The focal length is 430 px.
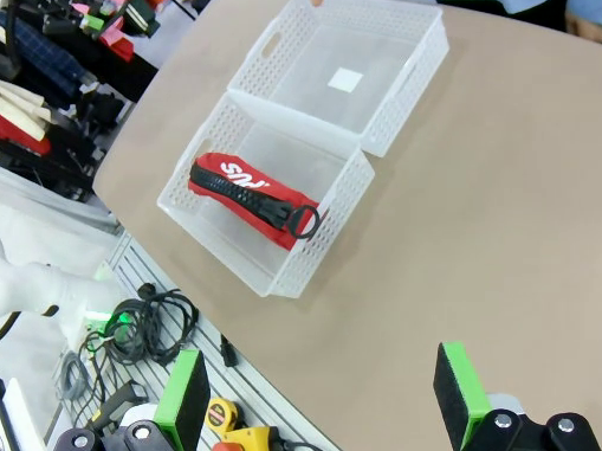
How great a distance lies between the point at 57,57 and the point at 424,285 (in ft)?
6.204

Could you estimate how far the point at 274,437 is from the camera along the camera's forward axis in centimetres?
62.7

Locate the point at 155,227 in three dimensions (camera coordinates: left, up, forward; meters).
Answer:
(0.269, -0.004, 0.765)

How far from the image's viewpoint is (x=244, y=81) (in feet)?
2.205

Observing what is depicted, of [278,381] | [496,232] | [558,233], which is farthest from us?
[278,381]

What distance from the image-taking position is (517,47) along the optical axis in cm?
49.0

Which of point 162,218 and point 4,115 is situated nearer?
point 162,218

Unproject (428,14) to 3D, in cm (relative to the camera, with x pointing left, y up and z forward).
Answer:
(-16.7, 28.1, 50.8)

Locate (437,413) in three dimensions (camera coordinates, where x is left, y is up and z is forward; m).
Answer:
(-0.141, -0.197, 0.405)

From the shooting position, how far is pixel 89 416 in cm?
90.3

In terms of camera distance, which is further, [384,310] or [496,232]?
[384,310]

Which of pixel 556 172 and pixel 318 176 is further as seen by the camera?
pixel 318 176

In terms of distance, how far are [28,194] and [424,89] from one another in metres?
1.962

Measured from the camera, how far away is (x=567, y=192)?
40.4 centimetres

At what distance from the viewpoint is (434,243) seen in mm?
473

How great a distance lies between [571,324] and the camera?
1.181ft

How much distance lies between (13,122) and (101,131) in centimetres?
121.4

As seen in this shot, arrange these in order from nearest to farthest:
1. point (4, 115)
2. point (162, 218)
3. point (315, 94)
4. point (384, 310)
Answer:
point (384, 310)
point (315, 94)
point (162, 218)
point (4, 115)

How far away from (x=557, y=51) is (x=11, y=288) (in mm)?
994

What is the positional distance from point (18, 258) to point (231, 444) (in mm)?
1723

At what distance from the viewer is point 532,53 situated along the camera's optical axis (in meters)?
0.475

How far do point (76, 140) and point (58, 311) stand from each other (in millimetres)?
1591

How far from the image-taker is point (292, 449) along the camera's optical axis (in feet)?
2.035
